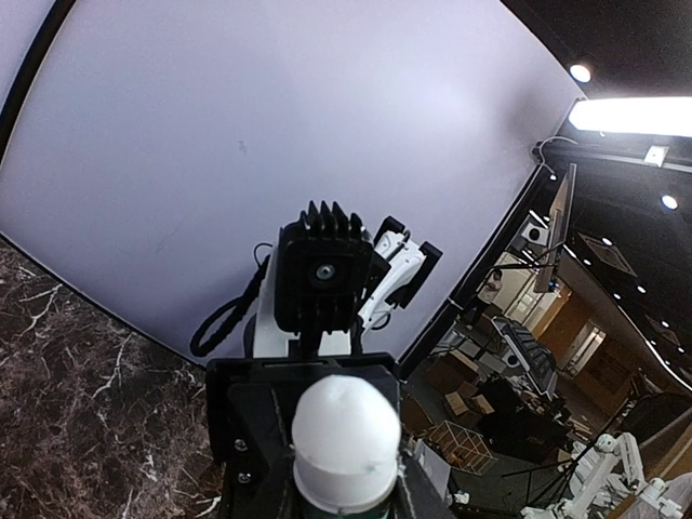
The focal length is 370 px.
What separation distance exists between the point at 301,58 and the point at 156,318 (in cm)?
57.2

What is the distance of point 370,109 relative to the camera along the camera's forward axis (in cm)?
62.3

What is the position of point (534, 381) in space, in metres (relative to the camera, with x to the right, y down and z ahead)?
(0.351, 0.212, 0.571)

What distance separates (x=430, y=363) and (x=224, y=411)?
3.62m

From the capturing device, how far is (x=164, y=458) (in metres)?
0.43

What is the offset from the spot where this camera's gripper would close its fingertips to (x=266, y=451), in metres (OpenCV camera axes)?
(-0.029, 0.018, 0.034)

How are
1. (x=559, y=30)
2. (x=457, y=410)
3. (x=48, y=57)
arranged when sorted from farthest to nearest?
(x=457, y=410)
(x=559, y=30)
(x=48, y=57)

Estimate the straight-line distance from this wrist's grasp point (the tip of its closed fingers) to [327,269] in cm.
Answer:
7.7

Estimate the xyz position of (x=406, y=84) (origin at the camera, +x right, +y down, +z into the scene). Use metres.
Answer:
(0.126, -0.319, 0.615)

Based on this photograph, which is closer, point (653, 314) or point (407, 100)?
point (407, 100)

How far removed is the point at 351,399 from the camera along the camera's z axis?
0.224ft

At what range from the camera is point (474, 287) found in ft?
2.39

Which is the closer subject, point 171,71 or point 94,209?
point 171,71

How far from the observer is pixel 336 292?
0.16 m

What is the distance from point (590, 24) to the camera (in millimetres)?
1594

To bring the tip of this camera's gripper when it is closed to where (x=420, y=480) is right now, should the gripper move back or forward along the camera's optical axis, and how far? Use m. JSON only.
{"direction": "back", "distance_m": 0.022}

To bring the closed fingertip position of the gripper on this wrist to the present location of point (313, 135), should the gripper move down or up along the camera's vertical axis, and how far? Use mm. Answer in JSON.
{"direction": "up", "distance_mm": 274}

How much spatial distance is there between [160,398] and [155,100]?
517 mm

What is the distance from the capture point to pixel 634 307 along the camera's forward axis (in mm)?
4485

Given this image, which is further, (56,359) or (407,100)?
(407,100)

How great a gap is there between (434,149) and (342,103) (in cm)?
19.0

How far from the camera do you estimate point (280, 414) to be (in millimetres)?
148

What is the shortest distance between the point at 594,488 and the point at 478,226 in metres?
0.76

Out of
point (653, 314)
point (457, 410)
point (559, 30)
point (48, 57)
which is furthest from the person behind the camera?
point (653, 314)

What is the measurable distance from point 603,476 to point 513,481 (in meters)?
2.43

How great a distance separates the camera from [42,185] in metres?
0.59

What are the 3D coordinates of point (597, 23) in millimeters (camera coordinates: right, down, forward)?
(1588, -1448, 1543)
